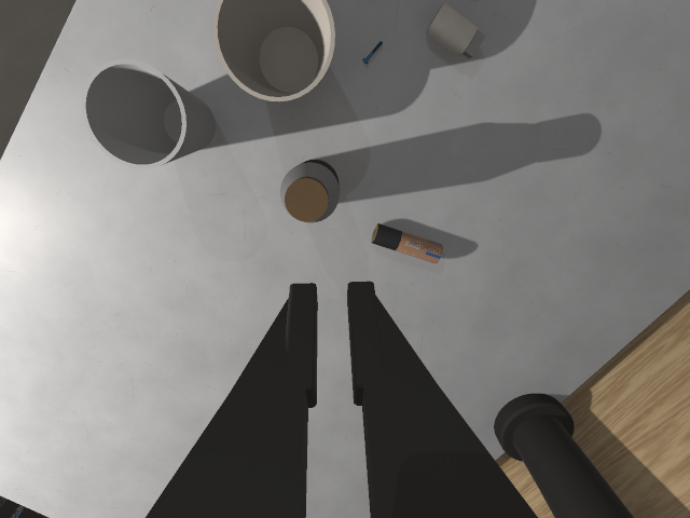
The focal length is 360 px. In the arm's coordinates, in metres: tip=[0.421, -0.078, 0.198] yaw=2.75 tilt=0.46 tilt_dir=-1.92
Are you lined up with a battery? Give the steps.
Battery: pixel (406, 243)
Going straight down, the gripper lands at: (335, 200)
Error right in the image ≈ 0.068 m
Error up in the image ≈ -0.053 m
Image right, in the arm's axes = (cos(yaw), sin(yaw)) = (cos(2.75), sin(2.75)) = (-0.924, 0.382)
Image up, in the arm's axes = (-sin(yaw), cos(yaw)) = (-0.382, -0.924)
Move = error right * image right + error up * image up = 0.068 * (-0.924, 0.382) + (-0.053) * (-0.382, -0.924) = (-0.043, 0.075) m
New position = tip + move = (0.421, -0.078) + (-0.043, 0.075) = (0.378, -0.003) m
Distance to move = sqrt((-0.043)^2 + 0.075^2) = 0.086 m
Lined up (within 0.02 m)? 0.086 >= 0.02, so no
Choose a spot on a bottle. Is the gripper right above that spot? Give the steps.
Bottle: pixel (311, 191)
Going straight down, the gripper lands at: (335, 200)
Error right in the image ≈ -0.016 m
Error up in the image ≈ 0.011 m
Image right, in the arm's axes = (cos(yaw), sin(yaw)) = (cos(2.75), sin(2.75)) = (-0.924, 0.382)
Image up, in the arm's axes = (-sin(yaw), cos(yaw)) = (-0.382, -0.924)
Move = error right * image right + error up * image up = -0.016 * (-0.924, 0.382) + 0.011 * (-0.382, -0.924) = (0.011, -0.016) m
New position = tip + move = (0.421, -0.078) + (0.011, -0.016) = (0.432, -0.094) m
Distance to move = sqrt(0.011^2 + (-0.016)^2) = 0.019 m
Lined up (within 0.02 m)? 0.019 < 0.02, so yes
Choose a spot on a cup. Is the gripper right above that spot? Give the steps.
Cup: pixel (274, 44)
Going straight down, the gripper lands at: (335, 200)
Error right in the image ≈ -0.050 m
Error up in the image ≈ 0.124 m
Image right, in the arm's axes = (cos(yaw), sin(yaw)) = (cos(2.75), sin(2.75)) = (-0.924, 0.382)
Image up, in the arm's axes = (-sin(yaw), cos(yaw)) = (-0.382, -0.924)
Move = error right * image right + error up * image up = -0.050 * (-0.924, 0.382) + 0.124 * (-0.382, -0.924) = (-0.001, -0.134) m
New position = tip + move = (0.421, -0.078) + (-0.001, -0.134) = (0.420, -0.212) m
Distance to move = sqrt((-0.001)^2 + (-0.134)^2) = 0.134 m
Lined up (within 0.02 m)? 0.134 >= 0.02, so no
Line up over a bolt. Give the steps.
Bolt: pixel (370, 55)
Going straight down, the gripper lands at: (335, 200)
Error right in the image ≈ 0.033 m
Error up in the image ≈ 0.115 m
Image right, in the arm's axes = (cos(yaw), sin(yaw)) = (cos(2.75), sin(2.75)) = (-0.924, 0.382)
Image up, in the arm's axes = (-sin(yaw), cos(yaw)) = (-0.382, -0.924)
Move = error right * image right + error up * image up = 0.033 * (-0.924, 0.382) + 0.115 * (-0.382, -0.924) = (-0.074, -0.094) m
New position = tip + move = (0.421, -0.078) + (-0.074, -0.094) = (0.347, -0.172) m
Distance to move = sqrt((-0.074)^2 + (-0.094)^2) = 0.120 m
Lined up before moving (within 0.02 m)? 0.120 >= 0.02, so no
